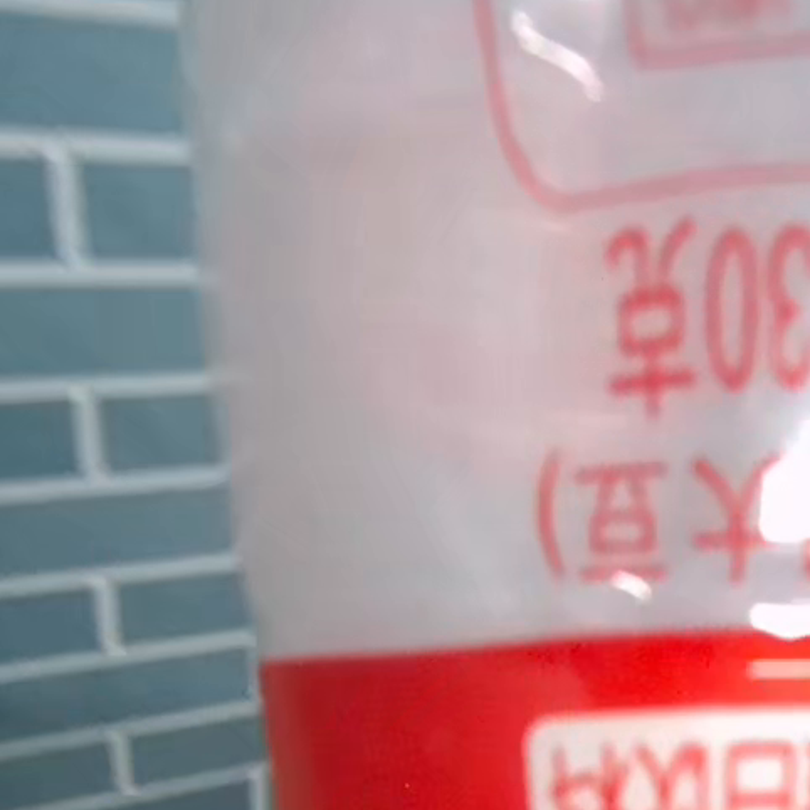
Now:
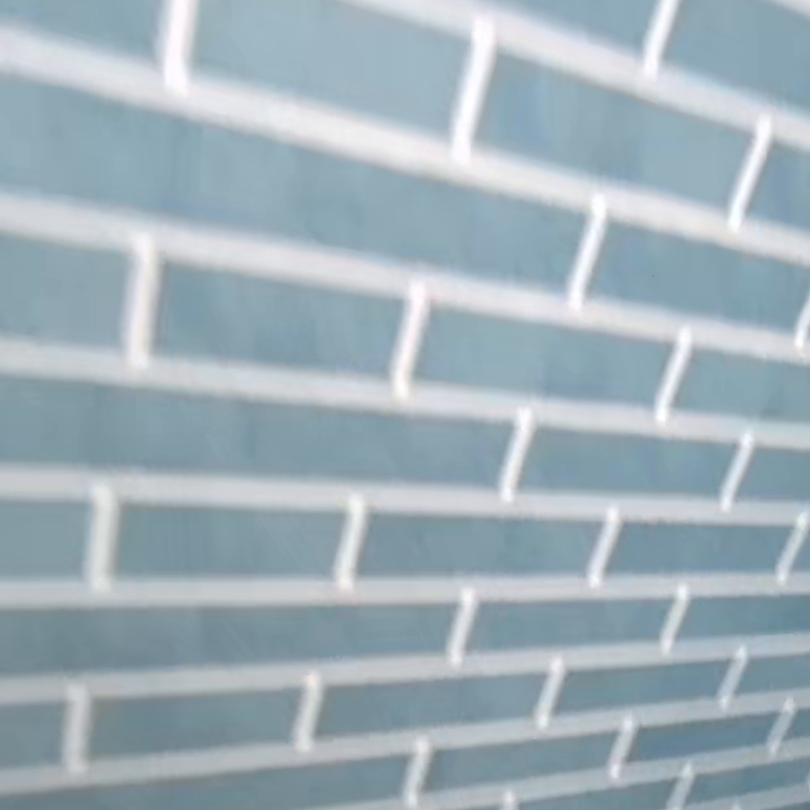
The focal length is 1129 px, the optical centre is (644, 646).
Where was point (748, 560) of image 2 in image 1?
out of view
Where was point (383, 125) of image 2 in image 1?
out of view
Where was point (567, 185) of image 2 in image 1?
out of view
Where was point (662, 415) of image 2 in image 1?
hidden
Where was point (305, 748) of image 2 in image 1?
hidden
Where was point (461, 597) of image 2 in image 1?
hidden
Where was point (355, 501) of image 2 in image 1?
hidden
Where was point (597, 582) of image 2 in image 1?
hidden
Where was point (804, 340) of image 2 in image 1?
out of view
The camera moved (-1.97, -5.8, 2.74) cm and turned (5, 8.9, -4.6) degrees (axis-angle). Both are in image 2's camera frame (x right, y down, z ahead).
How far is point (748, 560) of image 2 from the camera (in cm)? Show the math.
In image 1: out of view, so can't triangulate
Estimated depth ≈ 59.3 cm
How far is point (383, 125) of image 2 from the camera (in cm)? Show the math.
In image 1: out of view, so can't triangulate
Estimated depth ≈ 36.1 cm
